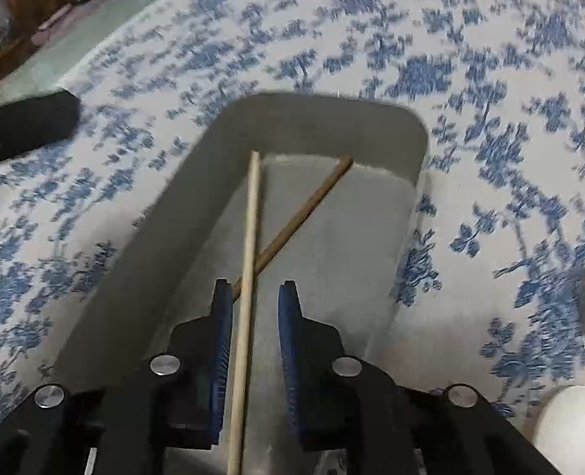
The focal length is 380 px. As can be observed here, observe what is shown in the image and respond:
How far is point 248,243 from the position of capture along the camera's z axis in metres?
0.21

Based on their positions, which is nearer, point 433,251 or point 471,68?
point 433,251

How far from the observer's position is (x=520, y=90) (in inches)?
9.75

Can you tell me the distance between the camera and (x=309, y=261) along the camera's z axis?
0.21 meters

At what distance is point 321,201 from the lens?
0.23 meters

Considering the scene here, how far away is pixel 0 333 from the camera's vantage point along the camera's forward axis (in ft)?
0.72

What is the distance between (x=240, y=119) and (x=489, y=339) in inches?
7.48

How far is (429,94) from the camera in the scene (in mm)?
264

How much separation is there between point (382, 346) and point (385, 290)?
1.17 inches

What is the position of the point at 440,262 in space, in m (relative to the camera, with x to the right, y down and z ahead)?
(0.080, 0.014, 0.192)

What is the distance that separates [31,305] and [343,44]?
0.35 metres

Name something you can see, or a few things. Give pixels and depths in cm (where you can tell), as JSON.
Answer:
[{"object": "white plastic spoon", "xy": [581, 424]}, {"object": "pale chopstick", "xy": [248, 277], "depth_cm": 20.4}, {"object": "dark brown chopstick", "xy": [306, 210], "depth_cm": 22.4}]

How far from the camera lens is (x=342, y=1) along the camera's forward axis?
0.38 m

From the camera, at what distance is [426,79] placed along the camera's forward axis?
10.78 inches

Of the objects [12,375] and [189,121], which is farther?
[189,121]

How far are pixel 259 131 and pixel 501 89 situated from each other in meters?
0.20

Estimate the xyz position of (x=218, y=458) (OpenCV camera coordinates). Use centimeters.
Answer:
(-3.3, 10.9, 15.9)

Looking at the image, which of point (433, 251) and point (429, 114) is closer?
point (433, 251)
